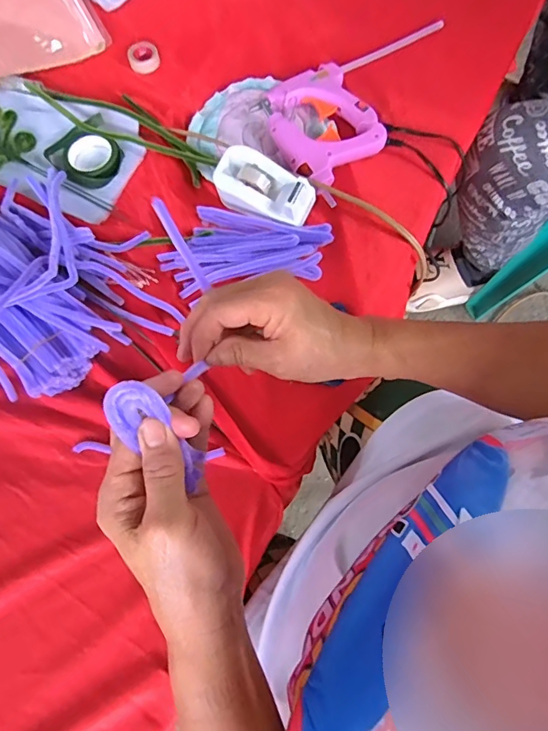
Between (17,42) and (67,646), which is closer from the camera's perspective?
(67,646)

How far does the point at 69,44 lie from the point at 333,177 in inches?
14.87

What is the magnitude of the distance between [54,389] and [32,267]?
116 mm

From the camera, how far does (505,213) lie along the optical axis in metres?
0.635

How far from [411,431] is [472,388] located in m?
0.118

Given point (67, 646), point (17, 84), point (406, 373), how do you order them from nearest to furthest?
point (406, 373), point (67, 646), point (17, 84)

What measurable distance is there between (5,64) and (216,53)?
0.257 meters

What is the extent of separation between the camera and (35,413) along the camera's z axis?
0.450 m

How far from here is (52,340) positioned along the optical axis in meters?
0.445

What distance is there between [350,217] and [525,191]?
0.834ft

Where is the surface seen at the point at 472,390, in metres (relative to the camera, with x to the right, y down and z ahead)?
(0.141, 0.017, 0.336)

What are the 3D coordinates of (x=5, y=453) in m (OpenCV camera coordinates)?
(-0.251, 0.083, 0.443)

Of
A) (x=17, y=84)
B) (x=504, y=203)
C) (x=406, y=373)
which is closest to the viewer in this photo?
(x=406, y=373)

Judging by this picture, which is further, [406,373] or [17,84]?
[17,84]

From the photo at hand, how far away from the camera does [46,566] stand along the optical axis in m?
0.417

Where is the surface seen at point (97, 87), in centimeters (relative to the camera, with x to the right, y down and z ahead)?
(-21.7, -34.0, 58.1)

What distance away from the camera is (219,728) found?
9.60 inches

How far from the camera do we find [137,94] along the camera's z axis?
1.882 ft

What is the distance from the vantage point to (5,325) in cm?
43.9

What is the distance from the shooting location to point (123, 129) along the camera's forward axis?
1.766 ft

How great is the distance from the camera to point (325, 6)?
643mm

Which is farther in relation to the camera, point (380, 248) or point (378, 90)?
point (378, 90)

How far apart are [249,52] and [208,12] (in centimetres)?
8.4
